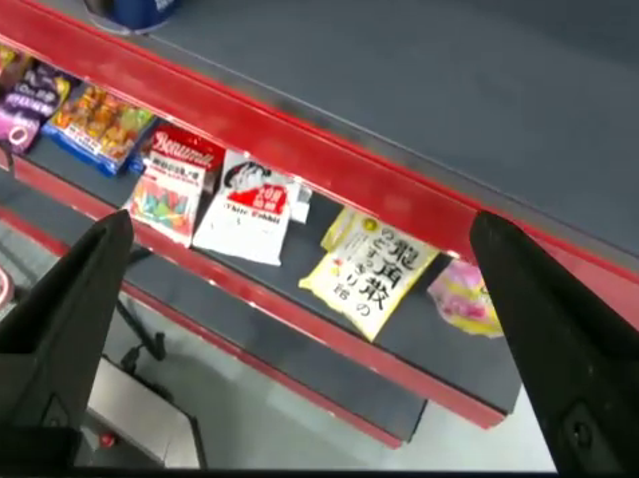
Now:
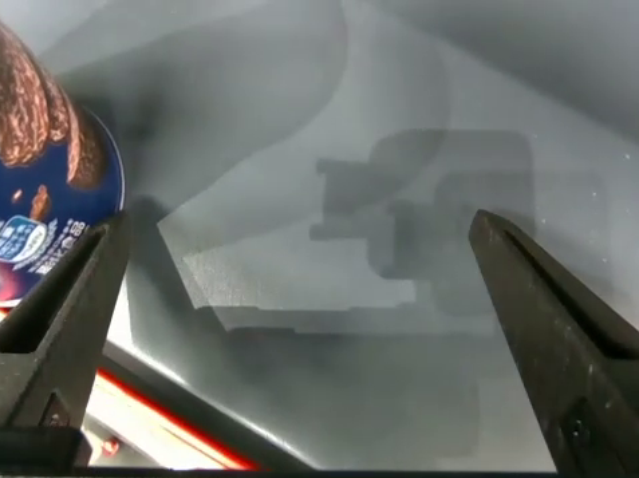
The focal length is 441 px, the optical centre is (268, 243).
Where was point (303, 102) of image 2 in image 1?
out of view
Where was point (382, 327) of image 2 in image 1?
[291, 34]
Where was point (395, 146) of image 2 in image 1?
out of view
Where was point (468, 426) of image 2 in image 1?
[330, 64]
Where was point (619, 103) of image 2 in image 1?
out of view
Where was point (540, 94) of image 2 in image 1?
out of view
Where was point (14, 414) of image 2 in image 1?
on the gripper
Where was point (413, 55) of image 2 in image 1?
out of view
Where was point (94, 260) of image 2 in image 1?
on the gripper
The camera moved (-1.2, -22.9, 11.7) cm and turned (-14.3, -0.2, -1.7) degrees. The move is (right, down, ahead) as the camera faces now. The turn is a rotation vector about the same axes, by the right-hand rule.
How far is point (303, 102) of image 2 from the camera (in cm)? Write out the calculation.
In image 1: out of view, so can't triangulate
Estimated depth ≈ 13.9 cm
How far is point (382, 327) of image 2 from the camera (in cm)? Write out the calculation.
In image 1: (291, 34)
Lens distortion: small
Without the rotation = (291, 34) rotated by (14.3, 0.2, 1.7) degrees = (306, -122)
Shift in y = -122 − 327 = -449 px
Pixels from centre = -122 − 243 = -365 px
Depth = (focal length × move down − pixels from centre × move ahead) / shift = (441 × (-22.9) − (-365) × 11.7) / (-449) = (-10098.9 − (-4270.5)) / (-449) = -5828.4 / (-449) = 13.0 cm
